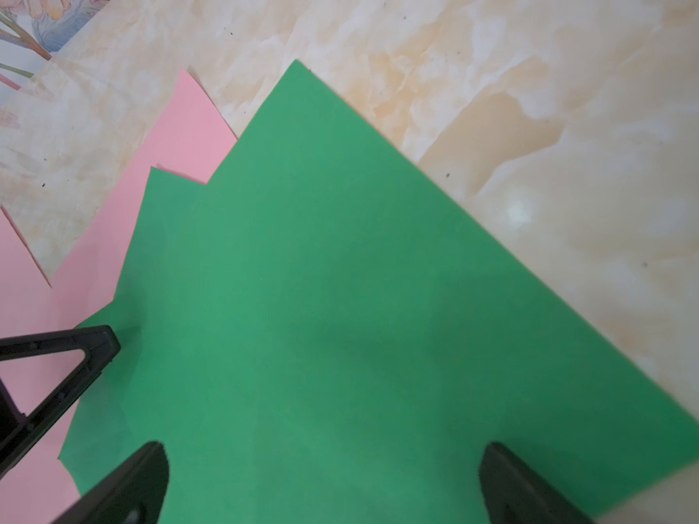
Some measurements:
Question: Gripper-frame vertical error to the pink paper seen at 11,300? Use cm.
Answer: down 5.8 cm

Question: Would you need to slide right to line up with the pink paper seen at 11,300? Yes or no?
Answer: no

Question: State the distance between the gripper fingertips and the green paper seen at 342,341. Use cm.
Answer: 4.1 cm

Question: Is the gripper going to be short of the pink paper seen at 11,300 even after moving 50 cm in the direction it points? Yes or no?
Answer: no

